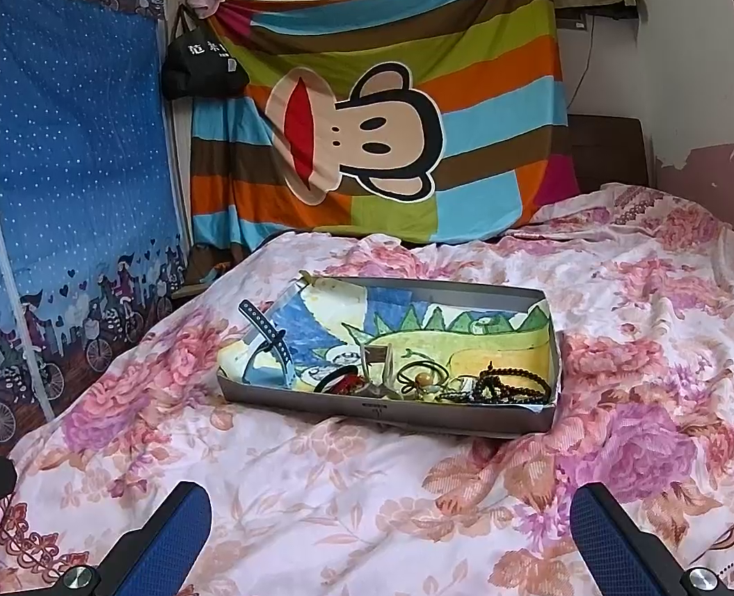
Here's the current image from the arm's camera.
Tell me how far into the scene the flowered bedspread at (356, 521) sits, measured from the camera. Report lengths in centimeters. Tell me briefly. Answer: Estimated at 26.8 cm.
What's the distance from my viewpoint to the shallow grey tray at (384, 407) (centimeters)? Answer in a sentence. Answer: It's roughly 37.1 cm from the lens.
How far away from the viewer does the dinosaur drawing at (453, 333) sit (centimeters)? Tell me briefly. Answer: 51.0 cm or so.
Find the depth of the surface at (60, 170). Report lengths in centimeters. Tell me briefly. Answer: Depth: 85.4 cm.
